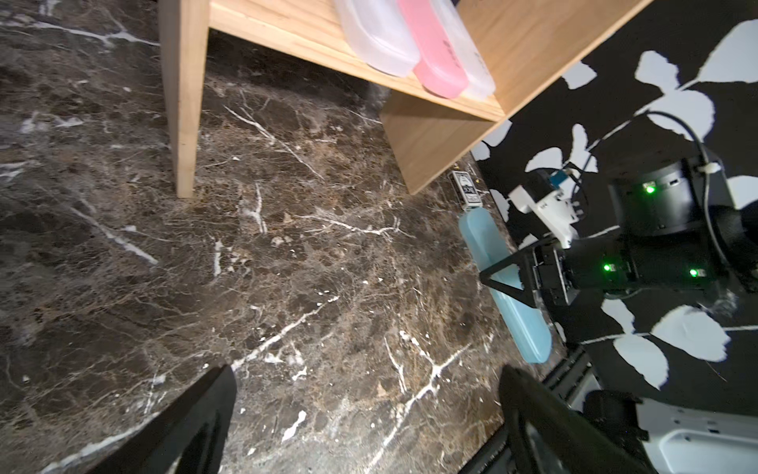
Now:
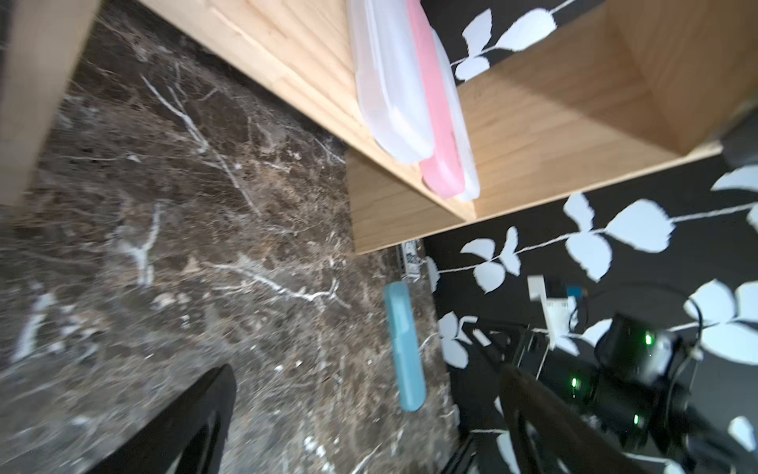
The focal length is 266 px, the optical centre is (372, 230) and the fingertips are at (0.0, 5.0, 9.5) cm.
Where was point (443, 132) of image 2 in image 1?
[431, 41]
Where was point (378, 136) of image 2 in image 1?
[370, 61]
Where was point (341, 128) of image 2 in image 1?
[339, 62]
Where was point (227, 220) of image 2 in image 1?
[301, 185]
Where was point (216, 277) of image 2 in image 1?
[304, 224]
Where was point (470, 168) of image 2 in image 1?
[476, 66]
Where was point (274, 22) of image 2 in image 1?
[280, 12]
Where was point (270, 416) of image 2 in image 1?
[367, 314]
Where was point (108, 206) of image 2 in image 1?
[231, 189]
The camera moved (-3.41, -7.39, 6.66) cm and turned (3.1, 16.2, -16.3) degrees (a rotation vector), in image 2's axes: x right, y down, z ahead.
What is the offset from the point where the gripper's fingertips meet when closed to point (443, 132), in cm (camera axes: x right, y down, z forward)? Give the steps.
In image 1: (431, 41)
Lens distortion: small, but non-square pixels can throw off triangulation
Depth by eye ≈ 23.7 cm
Right of the camera ≈ 6.4 cm
Down from the camera ≈ -8.1 cm
From the fingertips = (right, down, depth) - fingertips = (6.4, -8.1, 23.7) - (0.0, 5.0, 9.5) = (6.4, -13.1, 14.2) cm
Between the fingers? no
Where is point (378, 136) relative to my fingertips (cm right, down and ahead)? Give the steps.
In image 1: (370, 61)
Lens distortion: small, but non-square pixels can throw off triangulation
Depth by eye ≈ 16.4 cm
Right of the camera ≈ 0.4 cm
Down from the camera ≈ -5.4 cm
From the fingertips = (right, down, depth) - fingertips = (0.4, -5.4, 16.4) - (0.0, 5.0, 9.5) = (0.4, -10.4, 6.9) cm
Between the fingers? no
